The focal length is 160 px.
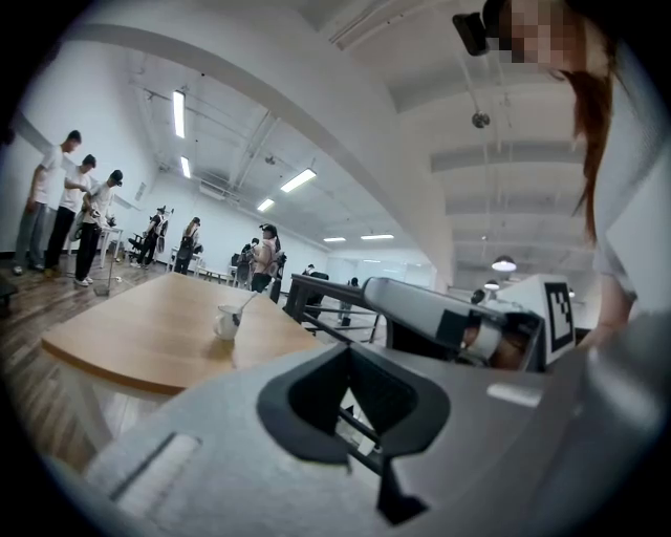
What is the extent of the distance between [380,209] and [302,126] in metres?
3.56

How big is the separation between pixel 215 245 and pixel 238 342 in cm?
503.5

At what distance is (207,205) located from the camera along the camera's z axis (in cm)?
369.0

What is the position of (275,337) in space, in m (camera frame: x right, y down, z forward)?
(-0.228, 0.255, 0.520)

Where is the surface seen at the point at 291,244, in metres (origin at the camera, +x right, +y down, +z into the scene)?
(-1.604, -0.750, 5.313)

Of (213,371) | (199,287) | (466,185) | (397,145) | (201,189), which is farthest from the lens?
(201,189)

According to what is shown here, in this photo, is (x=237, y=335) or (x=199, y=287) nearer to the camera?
(x=237, y=335)

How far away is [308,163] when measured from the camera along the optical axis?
297.5 centimetres

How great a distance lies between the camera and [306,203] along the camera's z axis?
4.83 meters

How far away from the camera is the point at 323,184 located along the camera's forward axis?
3634 mm

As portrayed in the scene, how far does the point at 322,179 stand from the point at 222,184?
9.972 ft

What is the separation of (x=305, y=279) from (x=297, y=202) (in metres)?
4.61

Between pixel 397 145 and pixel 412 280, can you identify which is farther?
pixel 412 280

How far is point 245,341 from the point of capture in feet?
1.34

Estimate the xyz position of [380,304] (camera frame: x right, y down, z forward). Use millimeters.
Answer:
(28, 25, 101)

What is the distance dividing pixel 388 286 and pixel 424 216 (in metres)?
2.77

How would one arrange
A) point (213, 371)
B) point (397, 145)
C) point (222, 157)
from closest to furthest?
point (213, 371) < point (397, 145) < point (222, 157)

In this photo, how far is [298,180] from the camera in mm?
2655

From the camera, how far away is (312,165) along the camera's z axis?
2.96 m

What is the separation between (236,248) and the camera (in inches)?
175.53

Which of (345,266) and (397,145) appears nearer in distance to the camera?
(397,145)

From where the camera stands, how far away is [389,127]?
1.40 meters

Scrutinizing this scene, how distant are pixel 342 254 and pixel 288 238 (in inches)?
77.14
